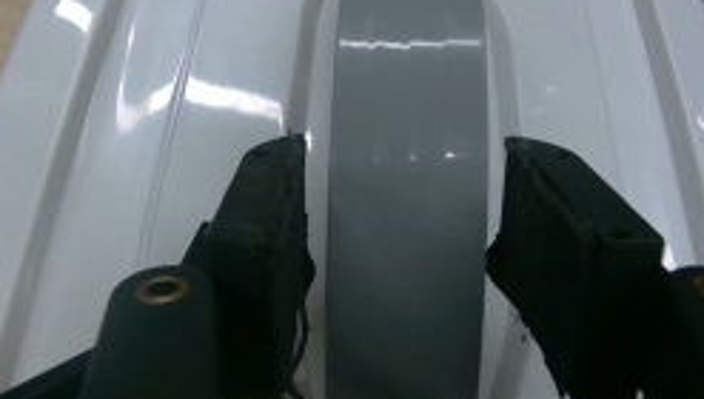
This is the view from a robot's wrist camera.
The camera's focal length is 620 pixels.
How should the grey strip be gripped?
Close the jaws gently on its two long sides, if there is room for them, so its smooth finish isn't scratched.
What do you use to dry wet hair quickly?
A hair dryer
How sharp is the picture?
It is rather soft and grainy, with bright reflections on the shiny surfaces.
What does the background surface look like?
It is a glossy white surface with long ridges or grooves running along it.
I want to know how far the spot seen at (163,47) is from the camera. Report lengths in centimeters.
Approximately 20.1 centimetres.
Say the depth of the spot at pixel (123,306). Report lengths in centimeters.
Approximately 6.7 centimetres.
Compute the depth of the spot at pixel (383,163) in camera coordinates. Report lengths in centimeters.
Approximately 10.3 centimetres.
Estimate depth: the spot at pixel (360,272). Report lengths in centimeters.
Approximately 10.2 centimetres.
